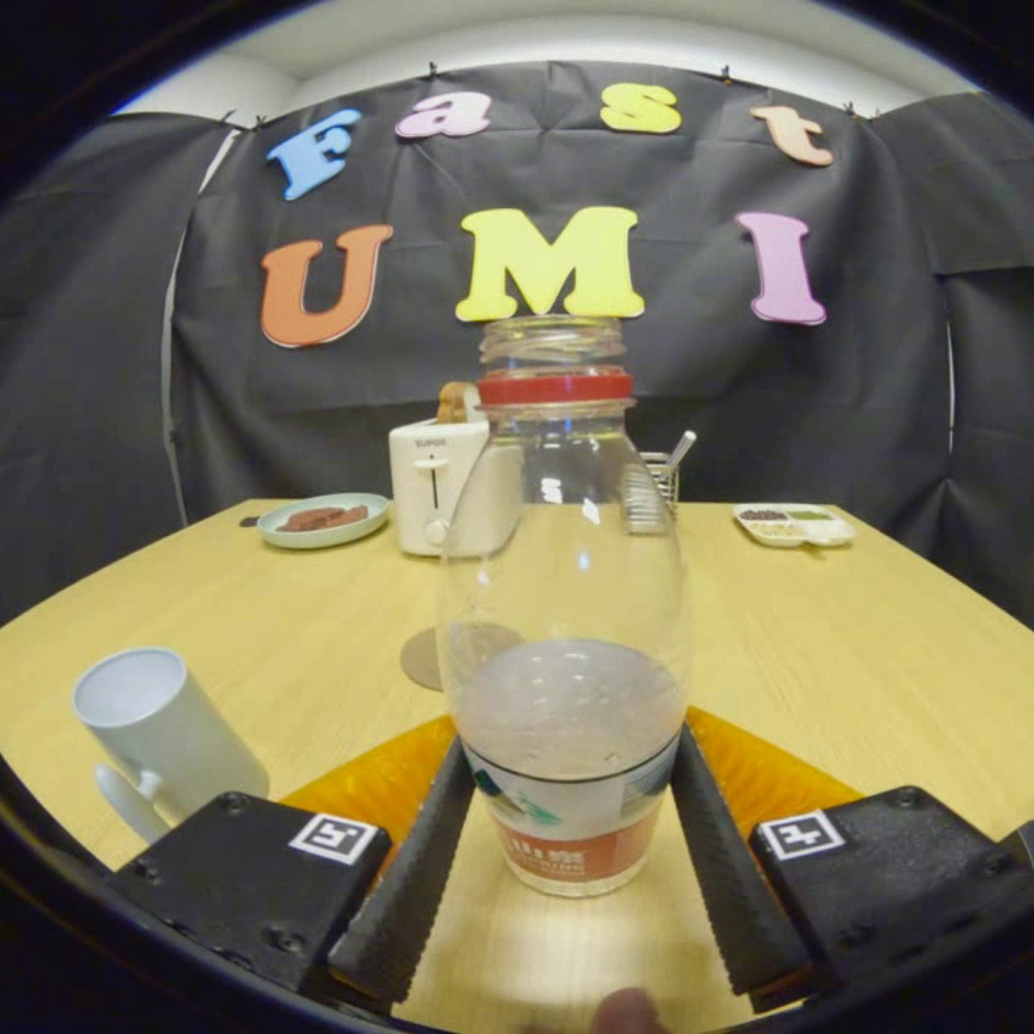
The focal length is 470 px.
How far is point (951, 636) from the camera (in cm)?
29.2
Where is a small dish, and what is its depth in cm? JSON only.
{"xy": [787, 526], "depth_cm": 53.6}
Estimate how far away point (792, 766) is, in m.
0.097
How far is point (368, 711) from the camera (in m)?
0.249
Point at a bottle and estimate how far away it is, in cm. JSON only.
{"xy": [563, 605], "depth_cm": 9.2}
